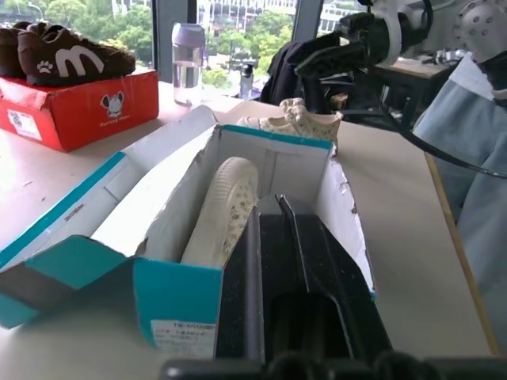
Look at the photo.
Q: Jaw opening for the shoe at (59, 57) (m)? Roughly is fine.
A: About 0.06 metres, judging by the image.
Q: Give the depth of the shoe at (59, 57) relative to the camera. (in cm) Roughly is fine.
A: About 39 centimetres from the camera.
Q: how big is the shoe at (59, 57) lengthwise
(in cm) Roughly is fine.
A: 14 centimetres end to end.
